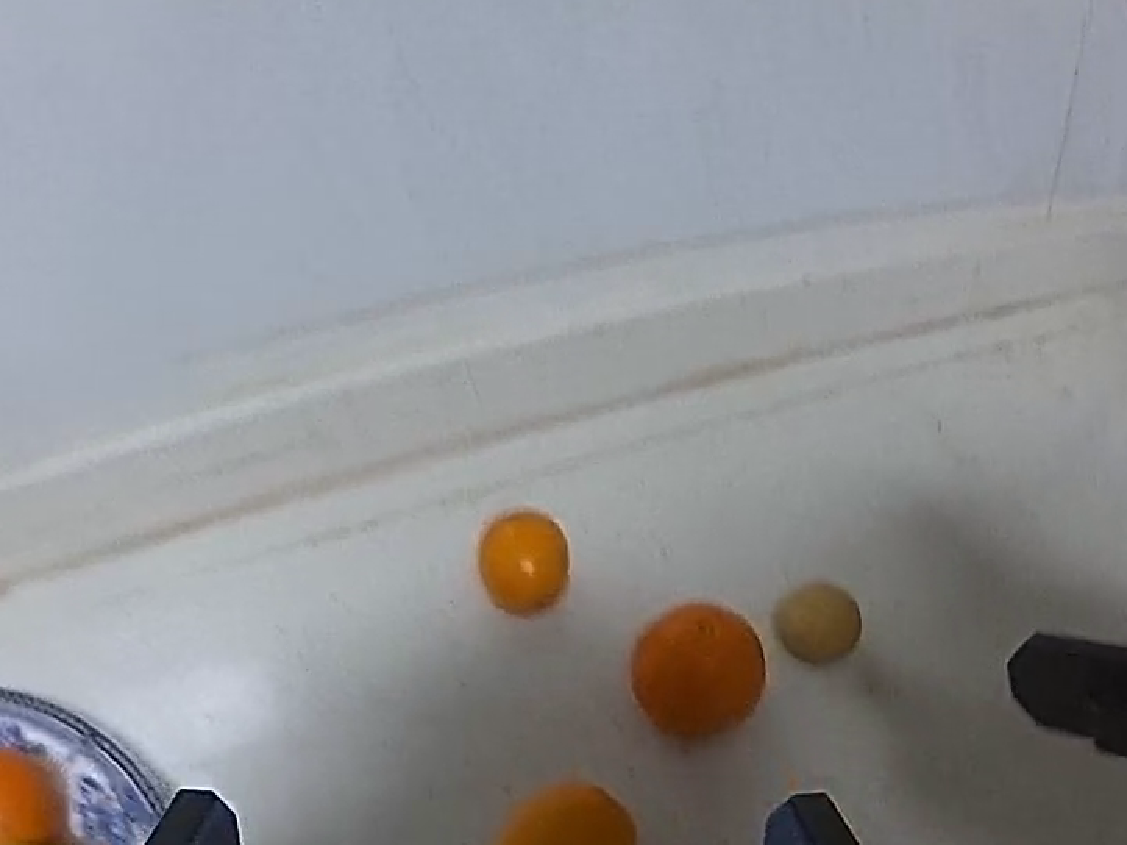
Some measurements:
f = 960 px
Not the length, the width: how wide is the orange near x=698, y=659 in centimeters?
4.0

How distant is the small brown round fruit near x=820, y=617 from the orange near x=698, y=659 in centimeters?
5.1

Depth of the orange near x=698, y=659 from the viewer in centimeters?
26.8

Camera-to-small brown round fruit near x=820, y=617 range in centimeters?
29.0

